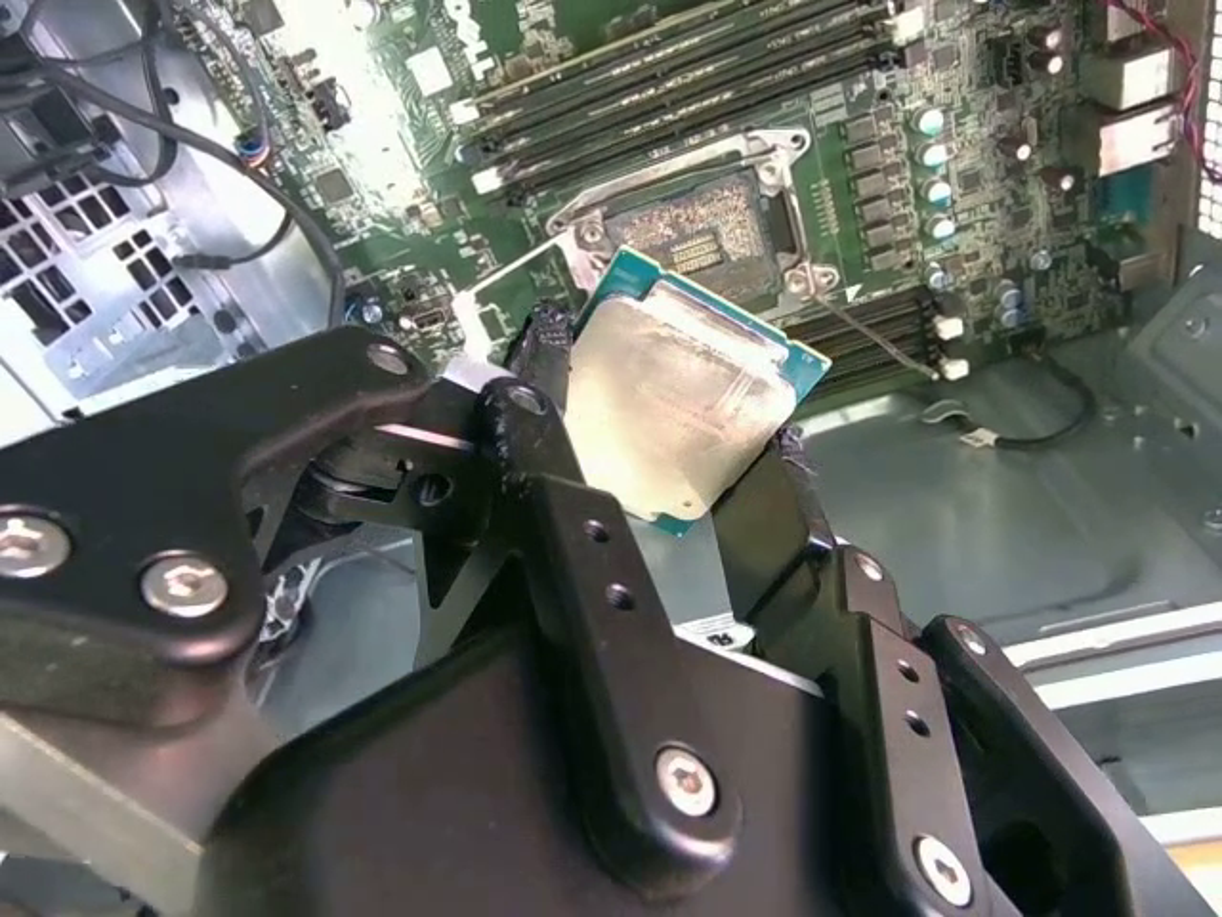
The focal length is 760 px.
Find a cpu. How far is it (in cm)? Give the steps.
Location: (673, 390)
Endpoints: (573, 346), (760, 453)
Apparent size = sqrt((760 - 573)^2 + (453 - 346)^2) = 215 px
Actual size ≈ 4.2 cm
Depth = focal length * actual size / apparent size = 760 * 4.2 / 215 = 14.8 cm
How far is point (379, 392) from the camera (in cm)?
9.6
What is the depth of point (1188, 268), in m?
0.262
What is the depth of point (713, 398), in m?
0.140
